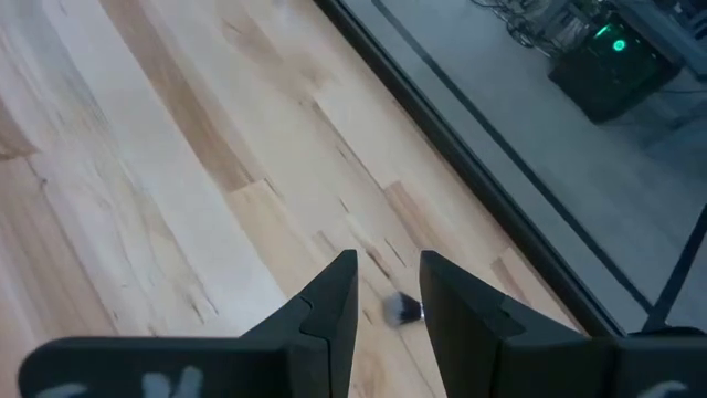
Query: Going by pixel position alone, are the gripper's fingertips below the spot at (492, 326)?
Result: No.
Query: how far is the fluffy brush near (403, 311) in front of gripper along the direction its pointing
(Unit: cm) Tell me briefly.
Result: 13.9 cm along the approach axis.
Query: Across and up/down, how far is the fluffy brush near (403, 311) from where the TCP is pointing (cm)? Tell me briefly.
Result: Approximately 2.8 cm right and 12.6 cm down.
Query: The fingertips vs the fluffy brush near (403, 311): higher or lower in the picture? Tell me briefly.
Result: In the picture, the fingertips appear higher than the fluffy brush near (403, 311).
